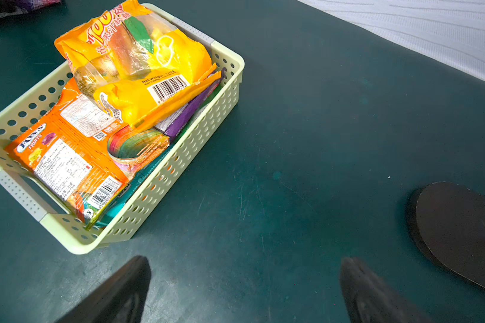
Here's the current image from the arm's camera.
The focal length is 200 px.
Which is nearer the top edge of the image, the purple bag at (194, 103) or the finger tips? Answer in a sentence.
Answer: The purple bag at (194, 103) is closer to the top edge than the finger tips.
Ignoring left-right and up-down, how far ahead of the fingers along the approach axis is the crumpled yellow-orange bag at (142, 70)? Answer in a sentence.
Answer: Projected onto the approach axis, the distance from the fingertips to the crumpled yellow-orange bag at (142, 70) comes to 20.7 centimeters.
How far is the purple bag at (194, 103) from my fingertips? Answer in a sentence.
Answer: Measured at the fingertips, my distance to the purple bag at (194, 103) is 23.6 centimeters.
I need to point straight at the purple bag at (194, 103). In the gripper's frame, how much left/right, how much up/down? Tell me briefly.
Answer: Shift 7.0 centimeters to the left and 2.1 centimeters up.
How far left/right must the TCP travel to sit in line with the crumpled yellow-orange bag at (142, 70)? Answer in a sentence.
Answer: The left/right displacement of the crumpled yellow-orange bag at (142, 70) relative to the tool tip is 12.8 centimeters to the left.
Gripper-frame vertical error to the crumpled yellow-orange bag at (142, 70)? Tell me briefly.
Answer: You'd move 6.4 centimeters up.
